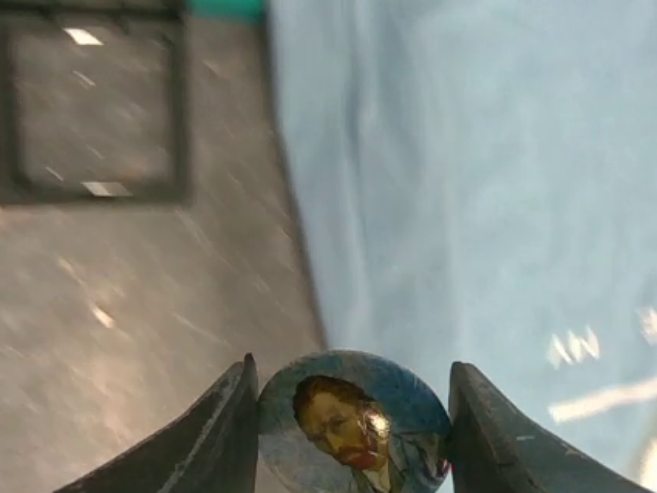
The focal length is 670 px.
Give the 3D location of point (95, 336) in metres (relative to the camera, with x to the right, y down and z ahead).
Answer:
(-0.092, 0.036, 0.268)

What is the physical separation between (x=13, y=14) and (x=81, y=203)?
0.071 m

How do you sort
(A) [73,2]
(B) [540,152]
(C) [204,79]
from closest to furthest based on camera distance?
1. (A) [73,2]
2. (C) [204,79]
3. (B) [540,152]

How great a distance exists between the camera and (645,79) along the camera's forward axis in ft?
0.983

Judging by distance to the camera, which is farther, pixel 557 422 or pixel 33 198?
pixel 557 422

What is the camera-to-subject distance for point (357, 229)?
0.902 ft

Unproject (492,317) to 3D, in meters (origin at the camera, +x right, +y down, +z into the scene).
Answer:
(0.073, 0.032, 0.294)

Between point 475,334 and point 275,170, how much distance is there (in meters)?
0.112

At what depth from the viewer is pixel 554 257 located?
297 millimetres

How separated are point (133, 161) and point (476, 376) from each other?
0.593 ft

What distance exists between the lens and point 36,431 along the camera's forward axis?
0.266 meters

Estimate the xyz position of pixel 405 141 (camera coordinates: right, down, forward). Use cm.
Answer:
(3.2, -4.3, 27.7)

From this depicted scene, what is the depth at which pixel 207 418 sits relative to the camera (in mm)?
105

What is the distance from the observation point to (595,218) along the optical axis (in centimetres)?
30.0

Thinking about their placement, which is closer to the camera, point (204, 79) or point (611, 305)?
point (204, 79)

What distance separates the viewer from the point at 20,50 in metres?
0.256

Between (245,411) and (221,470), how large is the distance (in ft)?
0.075

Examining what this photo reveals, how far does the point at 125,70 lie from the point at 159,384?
0.123 meters

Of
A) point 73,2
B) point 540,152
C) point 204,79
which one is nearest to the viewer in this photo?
point 73,2

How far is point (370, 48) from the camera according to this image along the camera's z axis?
271 mm

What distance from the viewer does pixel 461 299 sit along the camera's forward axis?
28.9cm

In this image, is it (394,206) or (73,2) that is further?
(394,206)

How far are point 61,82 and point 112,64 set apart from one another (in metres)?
0.020
